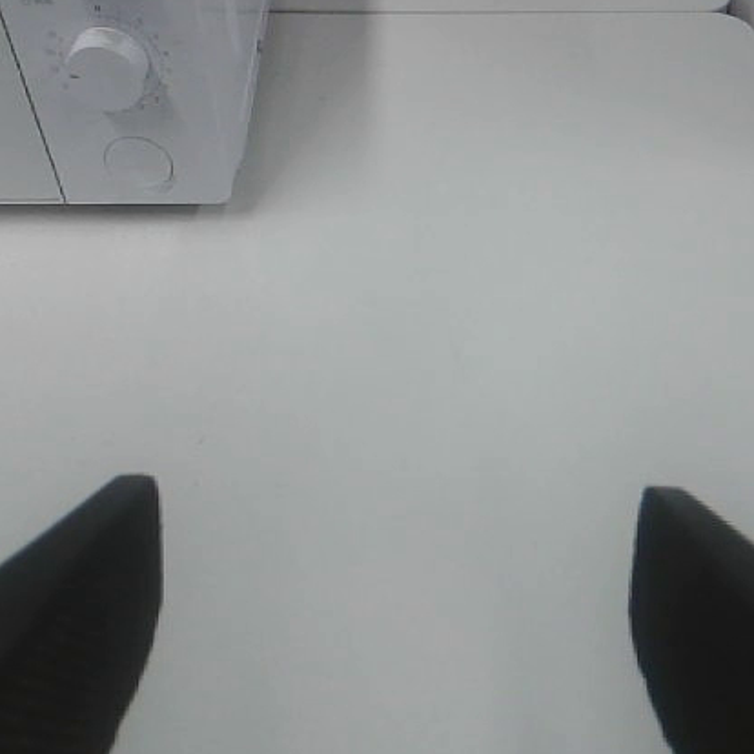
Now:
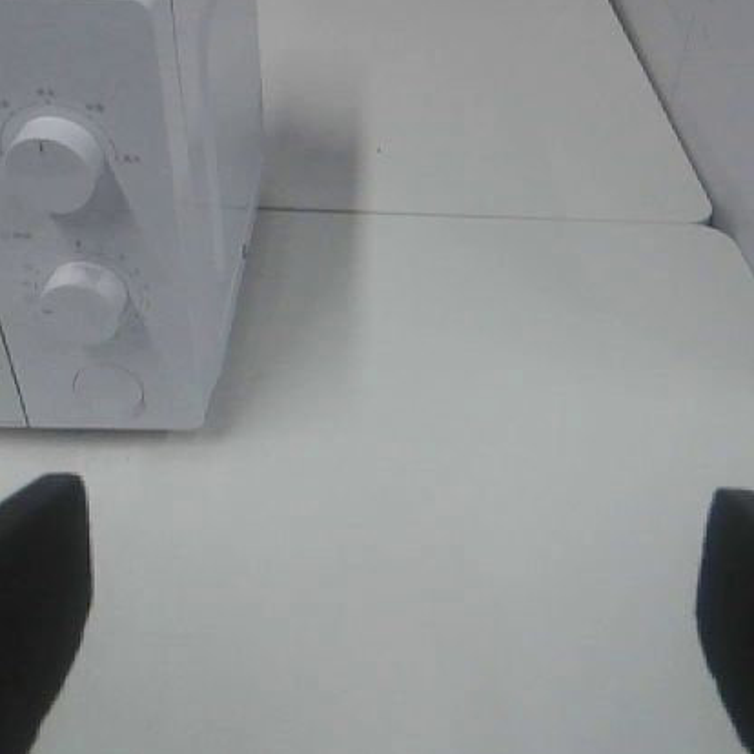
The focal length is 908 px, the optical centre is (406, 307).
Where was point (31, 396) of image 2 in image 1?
[65, 170]
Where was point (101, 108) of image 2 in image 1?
out of view
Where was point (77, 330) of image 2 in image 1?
[103, 96]
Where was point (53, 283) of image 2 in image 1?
[77, 47]
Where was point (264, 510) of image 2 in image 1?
[292, 273]
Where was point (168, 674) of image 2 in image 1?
[212, 403]
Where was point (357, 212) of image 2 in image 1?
[370, 12]
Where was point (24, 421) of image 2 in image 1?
[61, 198]
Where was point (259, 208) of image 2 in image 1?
[272, 10]
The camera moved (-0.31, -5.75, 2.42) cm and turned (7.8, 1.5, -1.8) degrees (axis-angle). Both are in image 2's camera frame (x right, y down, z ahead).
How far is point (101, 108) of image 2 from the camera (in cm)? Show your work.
Match in image 1: out of view, so can't triangulate
Estimated depth ≈ 37.7 cm
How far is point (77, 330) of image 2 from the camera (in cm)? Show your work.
Match in image 1: (103, 96)
Lens distortion: small
Corrected for the turn = (103, 96) rotated by (-7.8, -1.5, 1.8) degrees = (88, 212)
Shift in y = 212 - 330 = -118 px
Pixels from centre = 212 - 307 = -95 px
Depth = (focal length * move down - pixels from centre * move ahead) / shift = (908 * (-5.75) - (-95) * 2.42) / (-118) = (-5221 - (-229.9)) / (-118) = -4991.1 / (-118) = 42.3 cm
